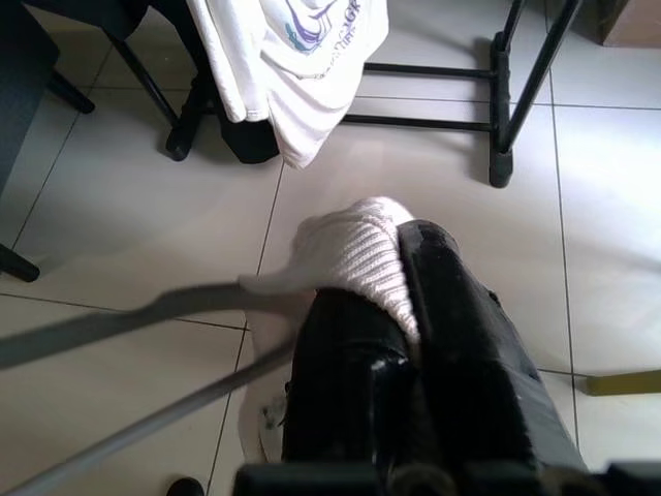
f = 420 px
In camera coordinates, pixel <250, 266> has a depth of 79.0 cm.
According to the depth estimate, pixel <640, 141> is 81.3 cm from the camera.
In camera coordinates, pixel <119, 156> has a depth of 92.9 cm.
